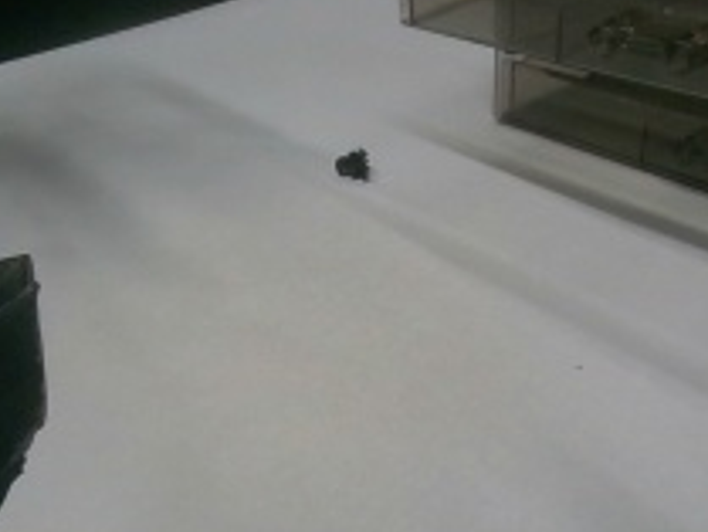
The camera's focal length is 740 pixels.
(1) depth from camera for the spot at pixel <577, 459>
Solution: 0.200 meters
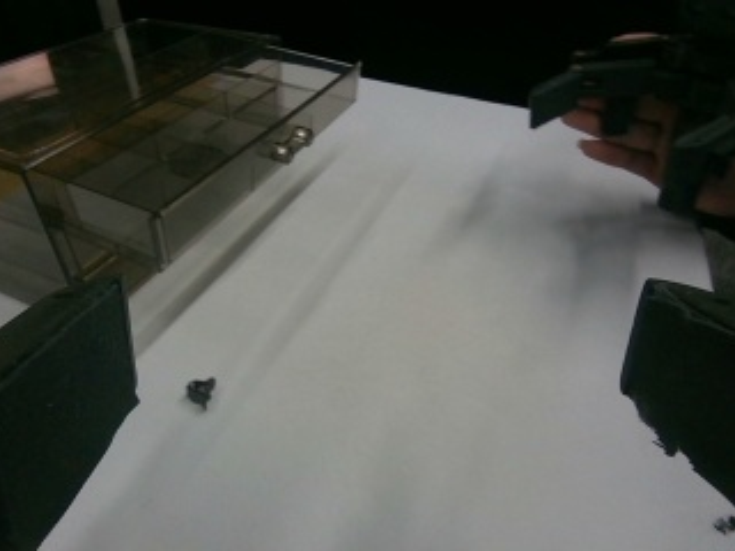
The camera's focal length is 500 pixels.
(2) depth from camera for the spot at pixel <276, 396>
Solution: 0.259 meters
